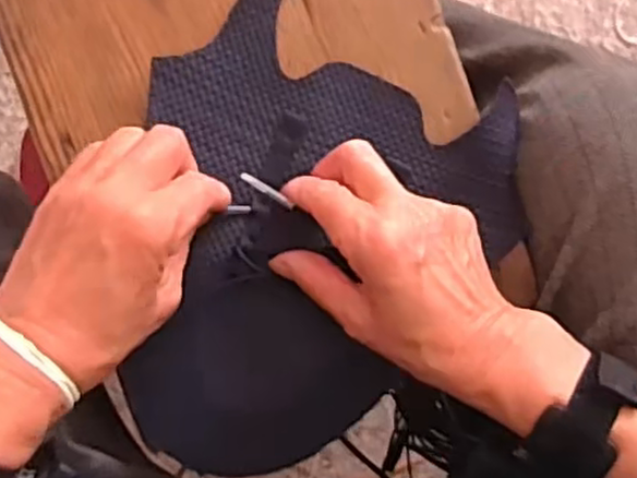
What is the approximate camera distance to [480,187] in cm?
42.3

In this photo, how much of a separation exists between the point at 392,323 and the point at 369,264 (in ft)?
0.098

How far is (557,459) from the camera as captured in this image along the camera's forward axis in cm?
34.6

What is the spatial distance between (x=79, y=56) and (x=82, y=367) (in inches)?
6.84

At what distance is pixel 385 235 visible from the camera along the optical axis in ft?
1.148

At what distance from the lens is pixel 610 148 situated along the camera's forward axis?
38.1 centimetres

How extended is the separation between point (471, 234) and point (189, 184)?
0.456ft

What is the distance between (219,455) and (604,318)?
0.705ft

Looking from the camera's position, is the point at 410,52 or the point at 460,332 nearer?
the point at 460,332

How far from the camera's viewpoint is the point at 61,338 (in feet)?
1.092

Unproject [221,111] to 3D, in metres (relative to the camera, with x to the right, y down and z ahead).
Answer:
(-0.052, -0.069, 0.422)

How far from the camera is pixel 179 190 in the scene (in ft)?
1.167

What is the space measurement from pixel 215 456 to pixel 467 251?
0.559 feet

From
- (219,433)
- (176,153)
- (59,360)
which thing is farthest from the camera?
(219,433)

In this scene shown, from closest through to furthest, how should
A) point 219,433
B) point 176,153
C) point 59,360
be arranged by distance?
point 59,360 < point 176,153 < point 219,433

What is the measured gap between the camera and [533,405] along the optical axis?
0.338 meters

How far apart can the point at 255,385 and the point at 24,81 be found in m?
0.202

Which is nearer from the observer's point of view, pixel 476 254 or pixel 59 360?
pixel 59 360

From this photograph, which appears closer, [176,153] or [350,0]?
[176,153]

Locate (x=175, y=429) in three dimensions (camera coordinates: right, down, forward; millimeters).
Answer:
(-73, 98, 411)

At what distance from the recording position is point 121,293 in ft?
1.107

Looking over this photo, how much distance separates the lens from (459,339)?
1.155 feet

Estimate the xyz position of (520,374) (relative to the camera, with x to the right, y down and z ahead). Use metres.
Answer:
(0.092, 0.062, 0.342)
